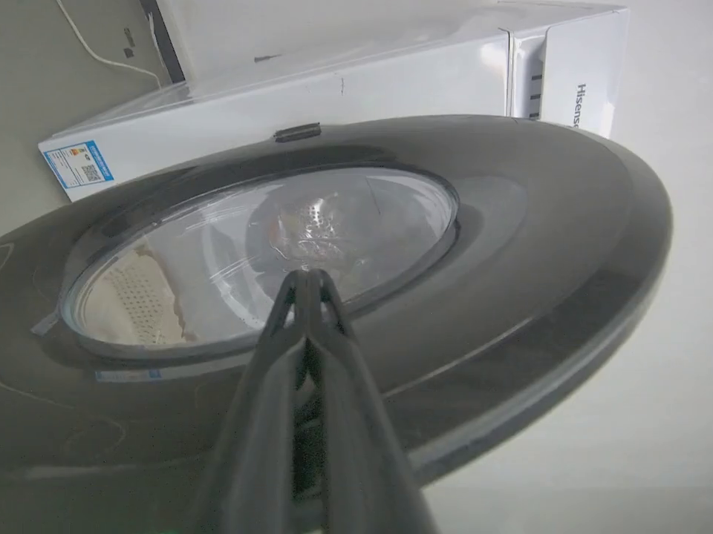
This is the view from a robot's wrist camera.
In this image, which is closer: pixel (50, 155) or pixel (131, 27)?
Pixel (50, 155).
Compute the norm of the vector from pixel (93, 155) to pixel (368, 90). Measure in cm. Roughly is fine.
47 cm.
Please tell me the depth of pixel (26, 125) as seen from the camera. Measure in cm. Roughly is fine.
52 cm.
